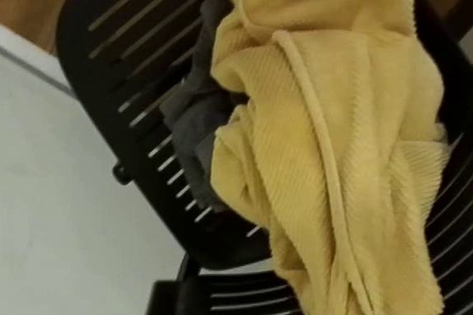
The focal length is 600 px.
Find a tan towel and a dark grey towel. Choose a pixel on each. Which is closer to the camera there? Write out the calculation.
Tan towel: at (344, 147), depth ≈ 62.9 cm
Dark grey towel: at (196, 118), depth ≈ 80.0 cm
Compare the depths: 62.9 < 80.0
Answer: tan towel
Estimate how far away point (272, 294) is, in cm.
84.1
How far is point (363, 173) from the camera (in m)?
0.62
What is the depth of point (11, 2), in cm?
123.0
